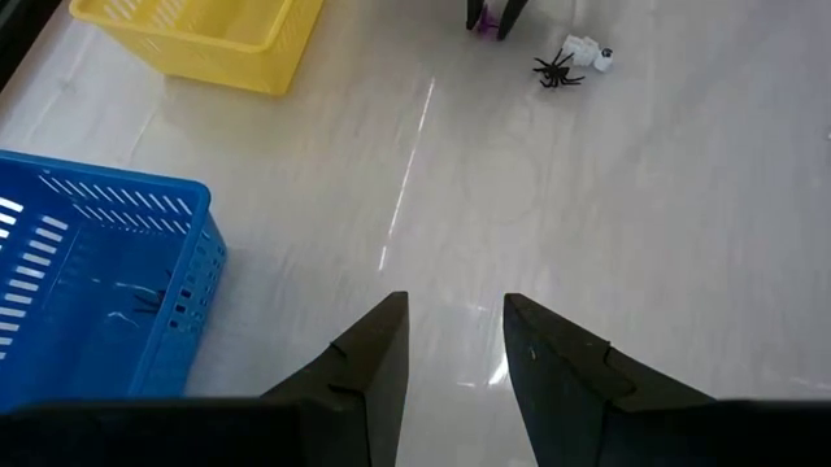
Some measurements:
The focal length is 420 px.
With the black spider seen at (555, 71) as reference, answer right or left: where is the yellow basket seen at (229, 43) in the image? left
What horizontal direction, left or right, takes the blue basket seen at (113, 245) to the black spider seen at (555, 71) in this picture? right
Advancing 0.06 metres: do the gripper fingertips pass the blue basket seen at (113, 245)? no
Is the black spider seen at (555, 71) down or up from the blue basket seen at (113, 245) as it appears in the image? up
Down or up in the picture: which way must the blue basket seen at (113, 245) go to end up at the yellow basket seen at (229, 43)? up
